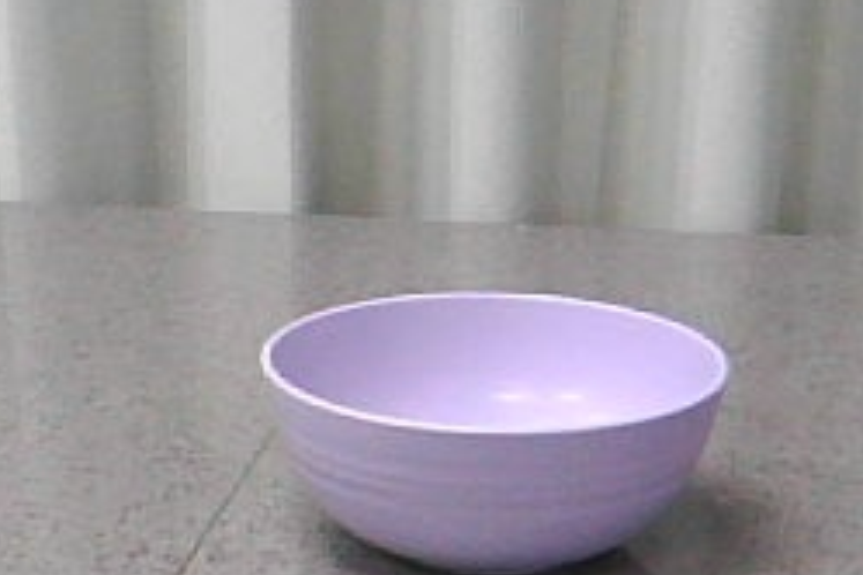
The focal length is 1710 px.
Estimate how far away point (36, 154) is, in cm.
95.6
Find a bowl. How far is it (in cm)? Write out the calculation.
Location: (486, 434)
Opposite edges: (282, 432), (708, 432)
Size in the image = 708 - 282 = 426 px
True size ~ 11.5 cm
Depth = focal length * true size / size in the image = 1710 * 11.5 / 426 = 46.2 cm
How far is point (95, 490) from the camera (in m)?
0.55
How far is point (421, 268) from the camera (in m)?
0.82
